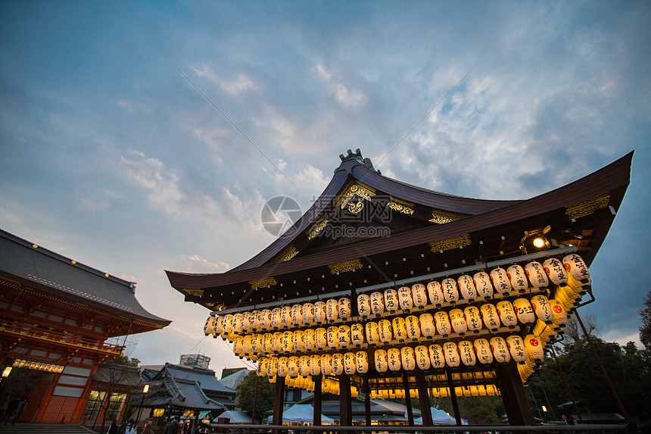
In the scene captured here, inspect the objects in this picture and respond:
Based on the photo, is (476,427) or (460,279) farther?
(460,279)

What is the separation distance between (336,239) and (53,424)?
21.8m

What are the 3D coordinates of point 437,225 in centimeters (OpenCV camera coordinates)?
(271, 20, 673)

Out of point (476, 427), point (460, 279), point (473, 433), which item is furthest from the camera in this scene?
point (473, 433)

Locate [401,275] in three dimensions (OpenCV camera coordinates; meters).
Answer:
(2.21, 1.70, 8.10)

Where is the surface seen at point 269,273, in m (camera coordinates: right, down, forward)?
(-1.74, 1.78, 8.72)

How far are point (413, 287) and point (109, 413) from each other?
3008 centimetres

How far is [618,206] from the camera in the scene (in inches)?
220

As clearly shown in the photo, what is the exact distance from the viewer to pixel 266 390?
95.1 ft

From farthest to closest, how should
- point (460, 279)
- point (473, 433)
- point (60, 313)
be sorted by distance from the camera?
point (60, 313) > point (473, 433) > point (460, 279)

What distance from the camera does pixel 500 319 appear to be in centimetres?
637

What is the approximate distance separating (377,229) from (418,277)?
8.03 ft

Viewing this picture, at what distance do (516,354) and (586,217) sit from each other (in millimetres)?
3355

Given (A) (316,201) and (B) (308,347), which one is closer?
(B) (308,347)

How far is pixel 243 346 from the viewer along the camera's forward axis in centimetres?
929

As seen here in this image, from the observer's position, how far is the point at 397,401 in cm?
4009

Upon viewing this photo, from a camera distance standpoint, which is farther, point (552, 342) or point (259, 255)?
point (259, 255)

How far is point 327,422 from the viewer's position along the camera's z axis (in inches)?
846

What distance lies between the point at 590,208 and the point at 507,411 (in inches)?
226

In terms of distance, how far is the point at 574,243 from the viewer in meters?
6.76

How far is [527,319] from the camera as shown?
20.0 ft

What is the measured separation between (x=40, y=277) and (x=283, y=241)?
22.0m

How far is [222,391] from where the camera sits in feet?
115
